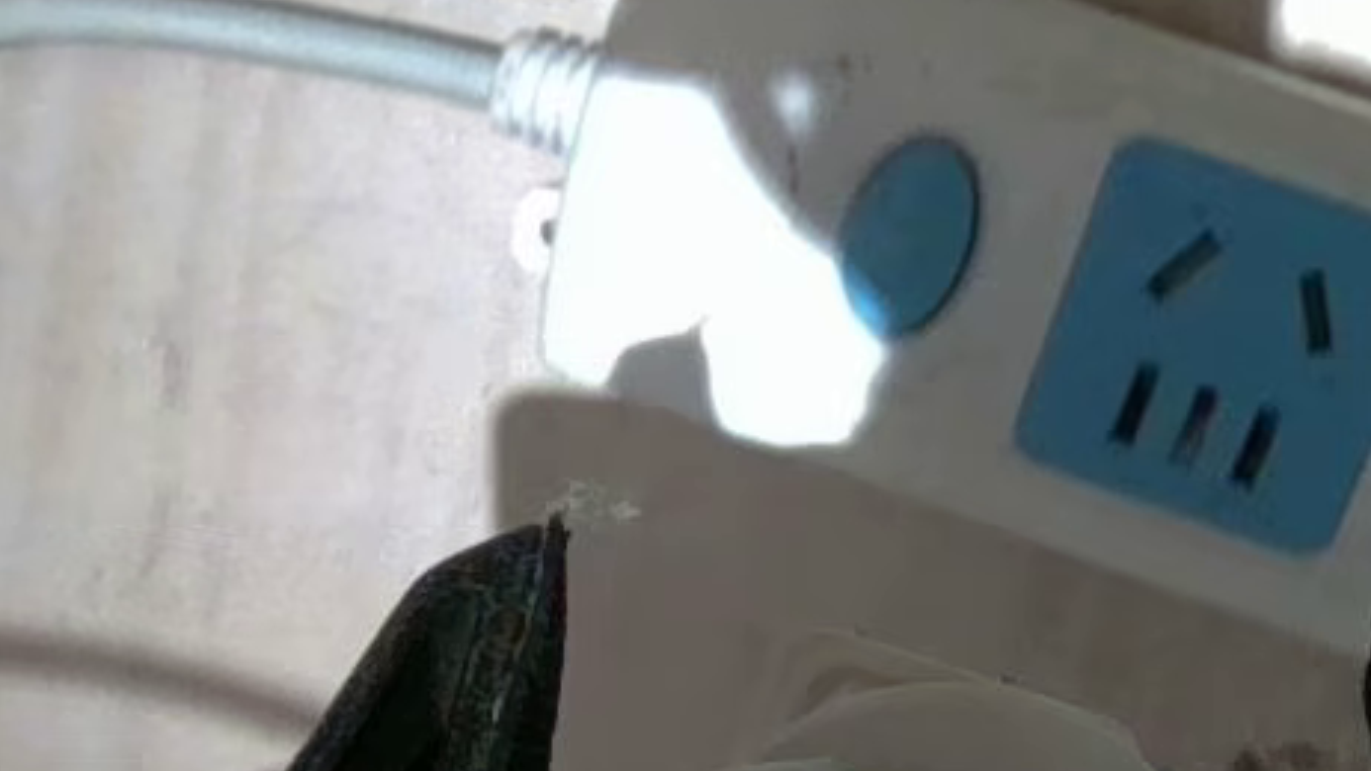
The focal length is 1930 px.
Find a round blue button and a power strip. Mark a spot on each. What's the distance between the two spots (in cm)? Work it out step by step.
Round blue button: pixel (906, 238), depth ≈ 19.8 cm
Power strip: pixel (1143, 298), depth ≈ 19.8 cm
Offset in the image plane ≈ 2.5 cm
Depth offset = 19.8 - 19.8 = 0.0 cm
Straight-line distance = sqrt(offset in the image plane^2 + depth offset^2) = sqrt(2.5^2 + 0.0^2) = 2.5 cm
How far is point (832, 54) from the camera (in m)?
0.194
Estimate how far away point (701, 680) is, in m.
0.246
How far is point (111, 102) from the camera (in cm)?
23.1
